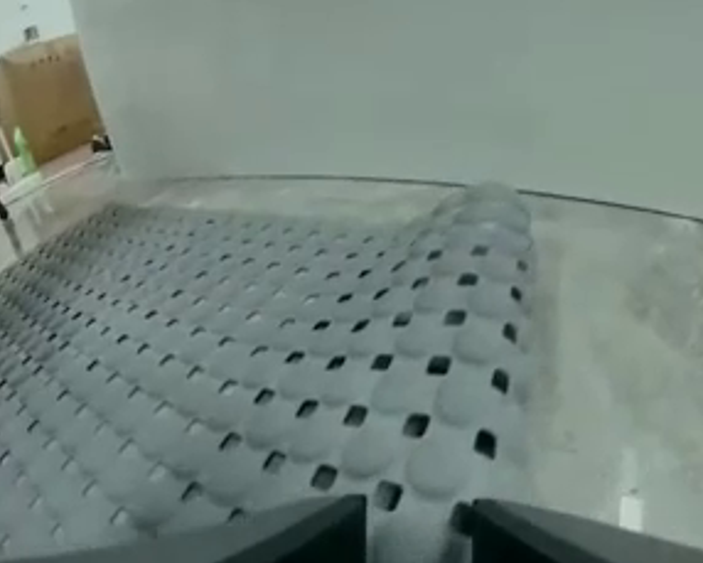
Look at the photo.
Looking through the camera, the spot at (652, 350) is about 162 millimetres away.
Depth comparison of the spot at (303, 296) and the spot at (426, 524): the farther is the spot at (303, 296).
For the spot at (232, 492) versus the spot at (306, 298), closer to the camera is the spot at (232, 492).
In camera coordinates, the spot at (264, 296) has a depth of 264 millimetres.
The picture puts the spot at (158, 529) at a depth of 129 millimetres.
